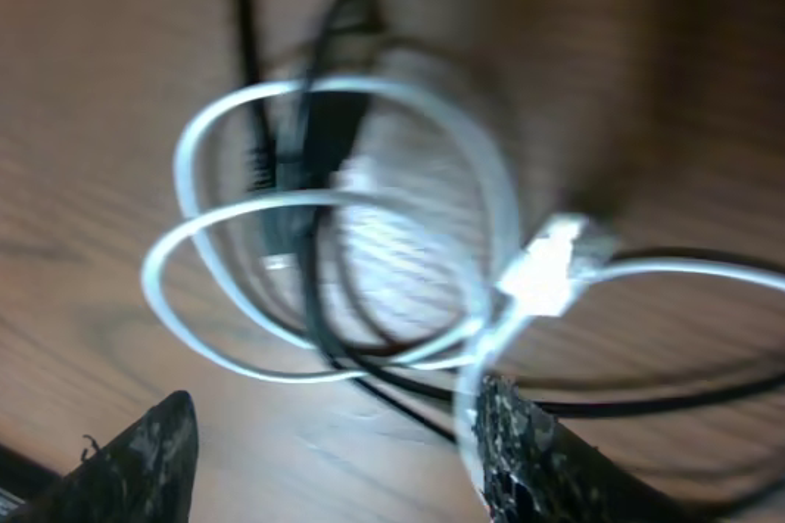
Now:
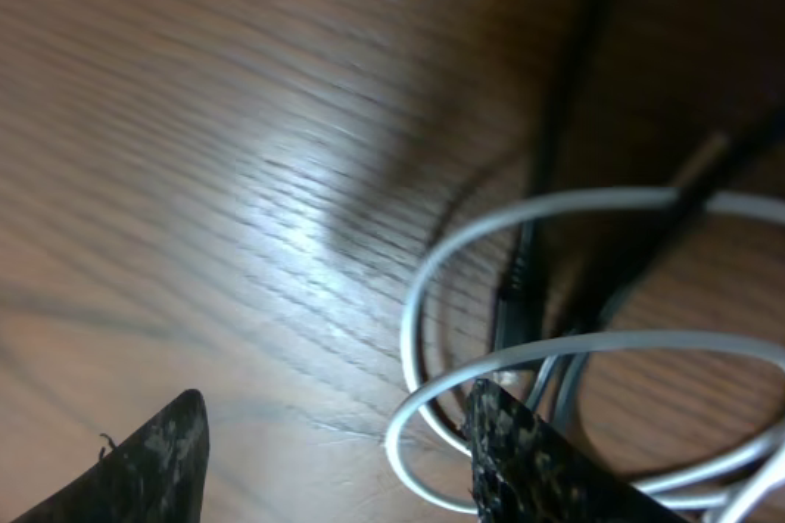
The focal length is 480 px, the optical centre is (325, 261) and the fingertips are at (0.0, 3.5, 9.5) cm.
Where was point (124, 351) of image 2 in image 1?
[32, 272]
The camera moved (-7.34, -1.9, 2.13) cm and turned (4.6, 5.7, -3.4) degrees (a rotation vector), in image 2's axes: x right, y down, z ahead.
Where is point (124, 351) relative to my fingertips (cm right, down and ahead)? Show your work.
Match in image 1: (32, 272)
Lens distortion: small
With the camera's turn undone = (32, 272) rotated by (-4.6, -5.7, 3.4) degrees = (-41, 293)
Disparity in x = -41 − 124 = -165 px
Pixels from centre = -41 − 325 = -366 px
Depth = (focal length × move right − pixels from centre × move ahead) ÷ disparity = (480 × (-7.34) − (-366) × 2.13) ÷ (-165) = (-3523.2 − (-779.58)) ÷ (-165) = -2743.62 ÷ (-165) = 16.6 cm
Right of the camera = (x − centre x) × depth ÷ focal length = (124 − 325) × 16.6 ÷ 480 = -7.0 cm
Down from the camera = (y − centre y) × depth ÷ focal length = (351 − 261) × 16.6 ÷ 480 = 3.1 cm
From the fingertips = (right, down, depth) − fingertips = (-7.0, 3.1, 16.6) − (0.0, 3.5, 9.5) = (-7.0, -0.4, 7.1) cm
Between the fingers? no
